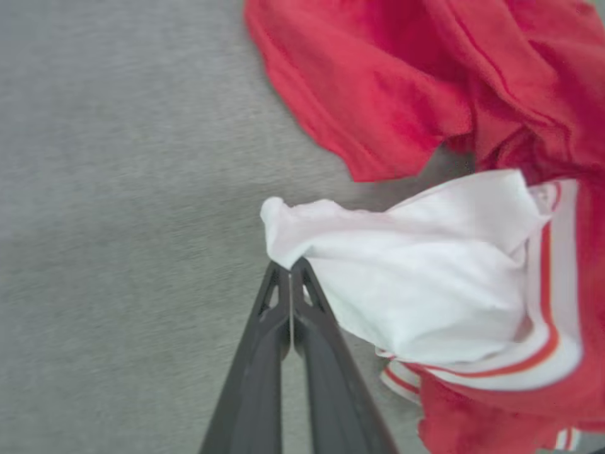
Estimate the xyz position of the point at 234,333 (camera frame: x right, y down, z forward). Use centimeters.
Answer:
(-4.0, 6.2, 18.2)

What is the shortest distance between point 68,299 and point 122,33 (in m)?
0.174

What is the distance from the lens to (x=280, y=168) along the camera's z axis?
0.196 meters

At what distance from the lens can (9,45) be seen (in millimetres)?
175

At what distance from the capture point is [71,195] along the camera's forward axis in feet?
0.584

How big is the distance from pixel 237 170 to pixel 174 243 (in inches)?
2.30

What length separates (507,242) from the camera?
5.94 inches

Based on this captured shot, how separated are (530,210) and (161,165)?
0.202 meters

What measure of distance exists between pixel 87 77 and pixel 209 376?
0.663 ft

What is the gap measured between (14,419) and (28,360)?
33mm

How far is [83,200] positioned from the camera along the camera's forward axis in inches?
7.01

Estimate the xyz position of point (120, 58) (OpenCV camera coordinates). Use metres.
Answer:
(-0.120, -0.111, 0.193)

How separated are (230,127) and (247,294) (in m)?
0.105

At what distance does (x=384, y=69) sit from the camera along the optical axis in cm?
16.6

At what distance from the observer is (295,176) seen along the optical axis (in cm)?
19.6

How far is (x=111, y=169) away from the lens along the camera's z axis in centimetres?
18.2

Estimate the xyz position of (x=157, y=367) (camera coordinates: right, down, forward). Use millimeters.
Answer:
(-82, 80, 174)

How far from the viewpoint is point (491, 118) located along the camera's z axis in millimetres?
172
